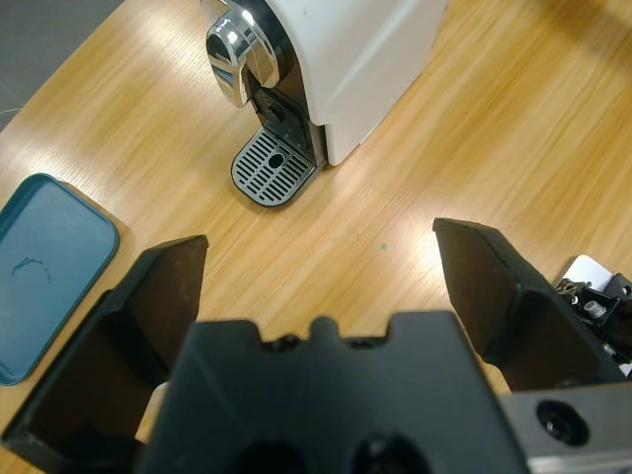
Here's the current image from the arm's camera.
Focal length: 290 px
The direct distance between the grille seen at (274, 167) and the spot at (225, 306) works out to 17.1 centimetres.
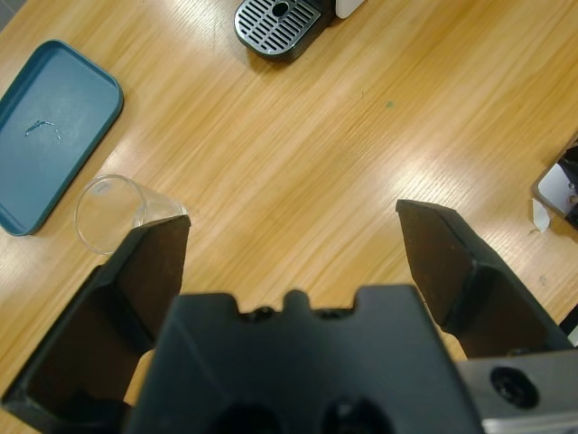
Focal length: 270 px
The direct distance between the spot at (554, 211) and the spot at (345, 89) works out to 25.2 centimetres.
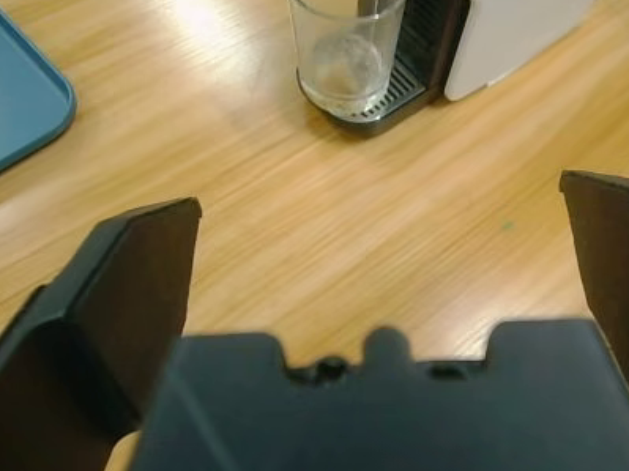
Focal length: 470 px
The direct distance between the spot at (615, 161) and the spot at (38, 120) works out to 43.5 centimetres.
